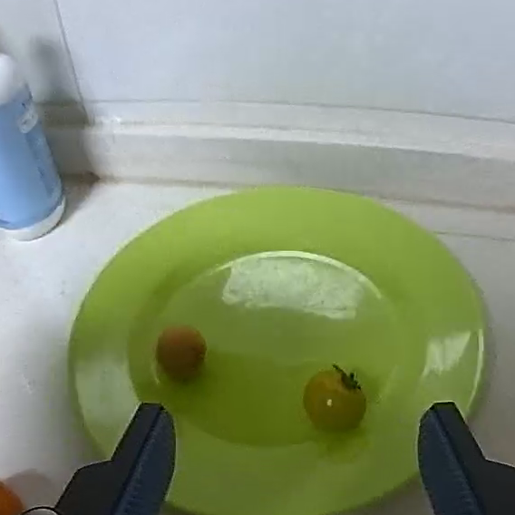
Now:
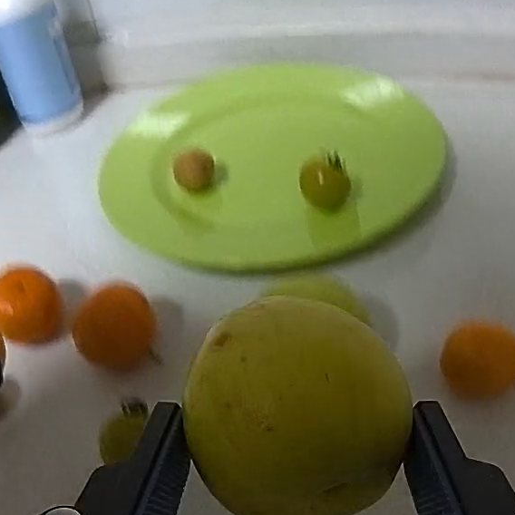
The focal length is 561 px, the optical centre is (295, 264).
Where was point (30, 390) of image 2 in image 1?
out of view
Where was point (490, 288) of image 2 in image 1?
out of view
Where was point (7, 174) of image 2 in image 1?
out of view
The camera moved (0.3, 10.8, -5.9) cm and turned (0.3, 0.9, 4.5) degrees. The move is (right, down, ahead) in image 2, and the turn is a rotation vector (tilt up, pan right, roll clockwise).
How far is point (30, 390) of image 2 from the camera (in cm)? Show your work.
Match in image 1: out of view, so can't triangulate
Estimated depth ≈ 25.3 cm
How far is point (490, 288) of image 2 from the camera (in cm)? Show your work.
Match in image 1: out of view, so can't triangulate
Estimated depth ≈ 27.2 cm
